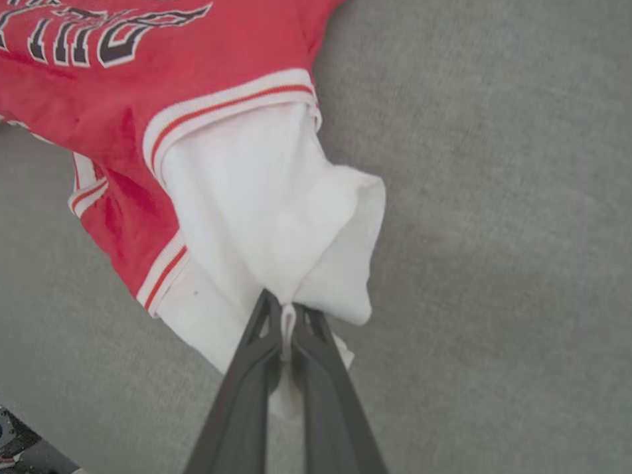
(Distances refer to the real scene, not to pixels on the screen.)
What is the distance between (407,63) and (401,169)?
0.063m

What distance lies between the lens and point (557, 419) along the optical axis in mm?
163

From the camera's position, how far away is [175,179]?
115mm

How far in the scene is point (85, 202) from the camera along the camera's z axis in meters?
0.178

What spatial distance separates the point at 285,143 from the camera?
11.9 centimetres

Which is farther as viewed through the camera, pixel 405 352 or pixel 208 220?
pixel 405 352

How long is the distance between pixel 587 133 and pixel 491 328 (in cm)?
11.2

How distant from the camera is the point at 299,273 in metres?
0.100

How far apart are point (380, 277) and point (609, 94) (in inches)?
6.09

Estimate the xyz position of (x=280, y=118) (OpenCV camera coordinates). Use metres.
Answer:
(-0.013, -0.044, 0.123)

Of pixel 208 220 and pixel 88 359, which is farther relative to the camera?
pixel 88 359

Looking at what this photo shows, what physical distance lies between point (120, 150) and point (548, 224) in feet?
0.701

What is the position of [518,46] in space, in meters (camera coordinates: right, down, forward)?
(0.111, -0.105, 0.191)

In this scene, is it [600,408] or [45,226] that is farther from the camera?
[45,226]

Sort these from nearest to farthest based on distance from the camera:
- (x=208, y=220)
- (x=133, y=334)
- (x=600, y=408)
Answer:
(x=208, y=220) < (x=600, y=408) < (x=133, y=334)

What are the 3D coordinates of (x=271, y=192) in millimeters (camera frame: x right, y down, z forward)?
(-15, -15, 113)

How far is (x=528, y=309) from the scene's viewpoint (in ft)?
0.558

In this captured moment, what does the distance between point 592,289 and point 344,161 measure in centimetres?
13.5

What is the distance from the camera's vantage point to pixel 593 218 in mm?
174

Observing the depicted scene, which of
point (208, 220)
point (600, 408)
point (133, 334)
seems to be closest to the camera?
point (208, 220)

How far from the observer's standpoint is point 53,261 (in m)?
0.200

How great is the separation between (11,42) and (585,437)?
365 millimetres

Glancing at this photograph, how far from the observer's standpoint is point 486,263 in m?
0.174
